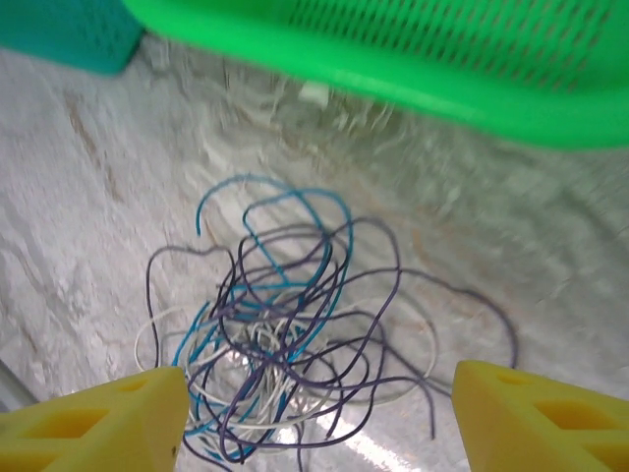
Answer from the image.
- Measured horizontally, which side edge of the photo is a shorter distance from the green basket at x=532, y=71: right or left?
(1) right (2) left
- (1) right
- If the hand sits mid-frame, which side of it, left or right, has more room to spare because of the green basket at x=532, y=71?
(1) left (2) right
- (1) left
